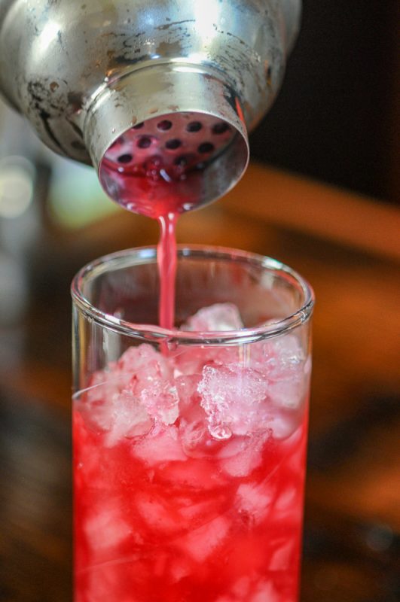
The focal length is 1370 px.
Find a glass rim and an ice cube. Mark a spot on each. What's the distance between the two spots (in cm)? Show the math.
Glass rim: pixel (190, 335), depth ≈ 34.9 cm
Ice cube: pixel (234, 400), depth ≈ 35.6 cm
Offset in the image plane ≈ 2.1 cm
Depth offset = 35.6 - 34.9 = 0.7 cm
Straight-line distance = √(offset in the image plane² + depth offset²) = √(2.1² + 0.7²) = 2.2 cm
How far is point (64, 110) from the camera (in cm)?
37.4
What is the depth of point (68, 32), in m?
0.362
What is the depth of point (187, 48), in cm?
36.1
